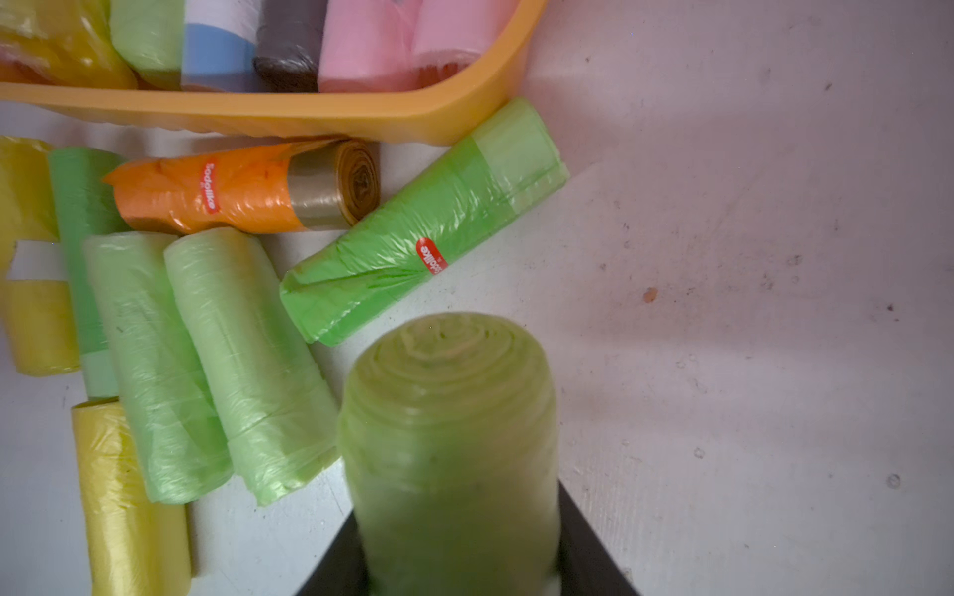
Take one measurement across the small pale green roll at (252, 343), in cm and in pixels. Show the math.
Physical span ≈ 13.7 cm
Edges: (212, 229), (303, 486)
Span in the image = √((303 − 212)² + (486 − 229)²) = 273 px
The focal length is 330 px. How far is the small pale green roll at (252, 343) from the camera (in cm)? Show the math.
Depth = focal length × physical span ÷ span in the image = 330 × 13.7 ÷ 273 = 16.6 cm
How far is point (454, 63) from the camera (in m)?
0.15
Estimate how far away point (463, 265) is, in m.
0.20
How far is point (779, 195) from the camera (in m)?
0.16
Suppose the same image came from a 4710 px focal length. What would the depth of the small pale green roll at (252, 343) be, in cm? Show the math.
Depth = focal length × physical span ÷ span in the image = 4710 × 13.7 ÷ 273 = 236.4 cm
